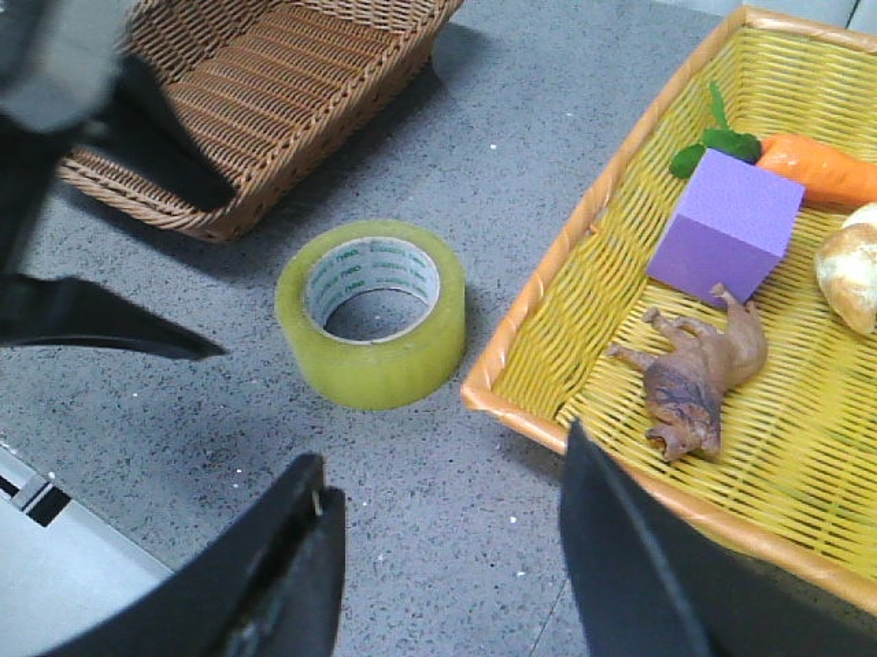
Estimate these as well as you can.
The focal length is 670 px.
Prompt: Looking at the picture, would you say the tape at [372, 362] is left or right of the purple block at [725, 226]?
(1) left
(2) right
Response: (1) left

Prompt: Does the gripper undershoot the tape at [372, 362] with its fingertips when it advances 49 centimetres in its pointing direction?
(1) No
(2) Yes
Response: (1) No

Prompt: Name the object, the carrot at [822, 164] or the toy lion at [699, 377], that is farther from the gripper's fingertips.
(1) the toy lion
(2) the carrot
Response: (2) the carrot

